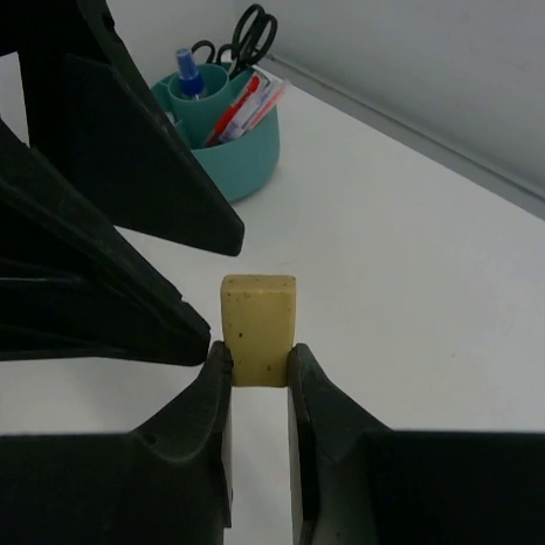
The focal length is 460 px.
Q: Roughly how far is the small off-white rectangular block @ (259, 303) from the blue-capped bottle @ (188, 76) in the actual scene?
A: I'd say 36.8cm.
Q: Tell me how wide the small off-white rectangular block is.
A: 2.0cm wide.
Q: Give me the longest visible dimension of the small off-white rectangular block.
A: Estimated 3.3cm.
